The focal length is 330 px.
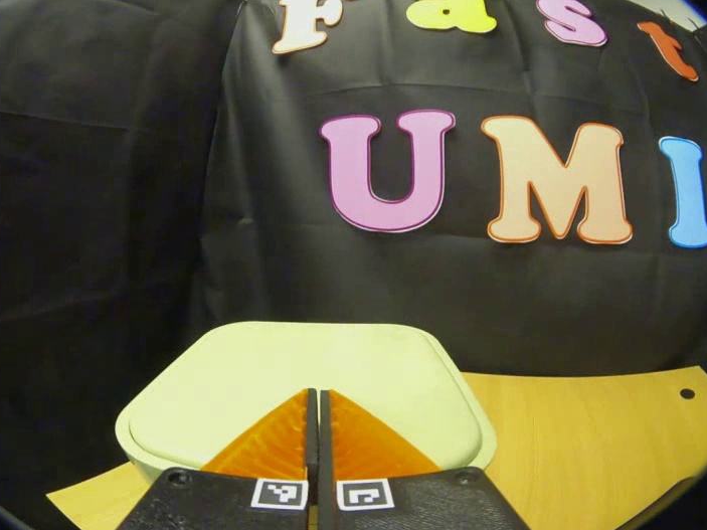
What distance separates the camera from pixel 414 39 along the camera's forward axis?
0.564 meters

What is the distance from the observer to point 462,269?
2.096 ft

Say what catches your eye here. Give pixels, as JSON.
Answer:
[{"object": "pale green bin", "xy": [243, 368]}, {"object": "table", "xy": [584, 451]}]

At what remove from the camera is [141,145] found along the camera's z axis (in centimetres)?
51.5

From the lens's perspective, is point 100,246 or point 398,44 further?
point 398,44

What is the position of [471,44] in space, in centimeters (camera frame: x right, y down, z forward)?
(29.1, -56.6, 52.8)

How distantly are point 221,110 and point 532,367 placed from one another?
1106mm

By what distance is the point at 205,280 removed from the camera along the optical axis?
0.826 metres

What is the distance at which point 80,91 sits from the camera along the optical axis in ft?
1.055

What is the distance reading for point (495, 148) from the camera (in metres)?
0.560

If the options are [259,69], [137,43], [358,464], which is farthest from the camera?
[259,69]

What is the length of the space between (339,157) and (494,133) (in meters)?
0.344

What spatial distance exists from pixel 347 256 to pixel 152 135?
547 mm

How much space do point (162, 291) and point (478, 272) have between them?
2.355ft

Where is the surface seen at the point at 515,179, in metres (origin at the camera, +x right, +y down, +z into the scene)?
(0.330, -0.189, 0.560)

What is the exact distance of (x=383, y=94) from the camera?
2.013ft

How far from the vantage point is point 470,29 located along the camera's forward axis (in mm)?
518

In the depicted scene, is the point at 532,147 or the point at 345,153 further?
the point at 345,153
